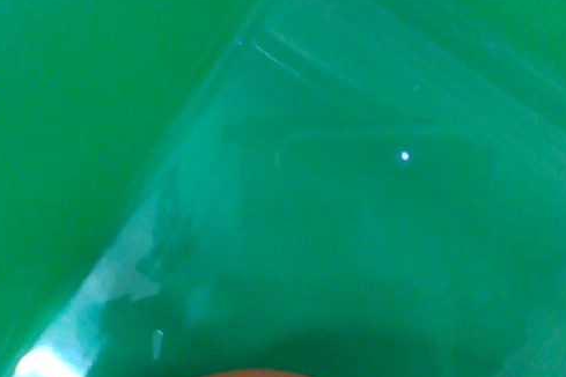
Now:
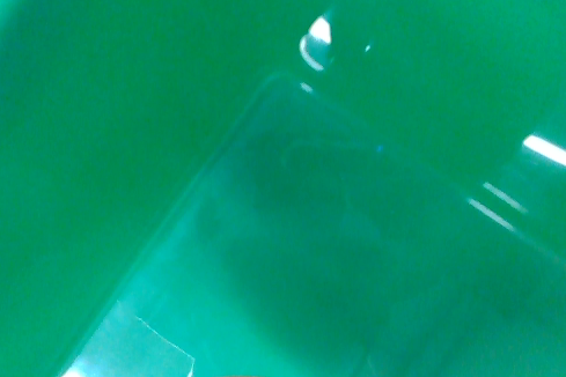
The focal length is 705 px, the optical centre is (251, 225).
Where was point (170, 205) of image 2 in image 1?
[160, 129]
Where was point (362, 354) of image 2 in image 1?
[441, 349]
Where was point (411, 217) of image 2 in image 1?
[516, 147]
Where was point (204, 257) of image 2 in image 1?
[209, 207]
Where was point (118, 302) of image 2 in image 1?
[85, 273]
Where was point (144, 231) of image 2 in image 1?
[120, 167]
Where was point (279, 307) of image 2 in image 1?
[319, 280]
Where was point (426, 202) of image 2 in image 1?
[540, 124]
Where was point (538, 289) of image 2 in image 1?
out of view
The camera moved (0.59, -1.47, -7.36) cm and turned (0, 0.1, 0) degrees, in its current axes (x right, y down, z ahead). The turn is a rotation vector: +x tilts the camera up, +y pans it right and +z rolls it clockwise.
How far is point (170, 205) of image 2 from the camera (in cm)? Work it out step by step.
Match in image 1: (160, 129)
Lens distortion: small
Without the rotation = (160, 129) rotated by (0, -0.1, 0) degrees = (159, 129)
Shift in y = 129 - 205 = -76 px
Pixels from centre = 129 - 225 = -96 px
Depth = (focal length × move down - pixels from centre × move ahead) / shift = (705 × (-1.47) - (-96) × (-7.36)) / (-76) = (-1036.35 - 706.56) / (-76) = -1742.91 / (-76) = 22.9 cm
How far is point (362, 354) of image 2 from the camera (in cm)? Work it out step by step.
Match in image 1: (441, 349)
Lens distortion: small
Without the rotation = (441, 349) rotated by (0, -0.1, 0) degrees = (440, 349)
Shift in x = 440 - 362 = 78 px
Pixels from centre = 440 - 251 = 189 px
Depth = (focal length × move right - pixels from centre × move ahead) / shift = (705 × 0.59 - 189 × (-7.36)) / 78 = (415.95 - (-1391.04)) / 78 = 1806.99 / 78 = 23.2 cm
